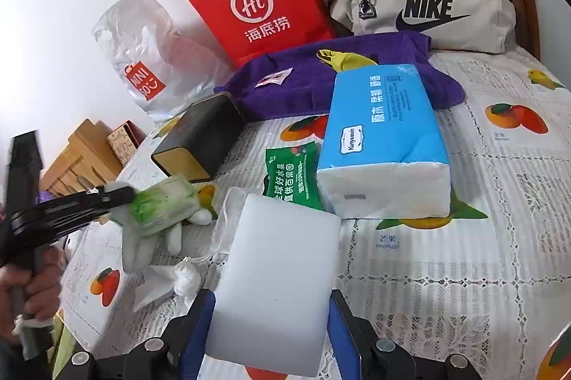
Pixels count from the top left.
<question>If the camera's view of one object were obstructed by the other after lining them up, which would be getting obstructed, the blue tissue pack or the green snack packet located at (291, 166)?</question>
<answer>The green snack packet</answer>
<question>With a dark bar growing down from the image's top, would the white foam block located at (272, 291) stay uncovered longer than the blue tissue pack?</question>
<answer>Yes</answer>
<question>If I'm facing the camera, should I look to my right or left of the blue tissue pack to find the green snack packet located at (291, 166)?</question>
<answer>Right</answer>
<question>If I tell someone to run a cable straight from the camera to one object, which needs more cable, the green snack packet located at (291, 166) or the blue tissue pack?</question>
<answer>The green snack packet</answer>
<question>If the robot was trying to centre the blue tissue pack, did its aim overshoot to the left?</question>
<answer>Yes</answer>
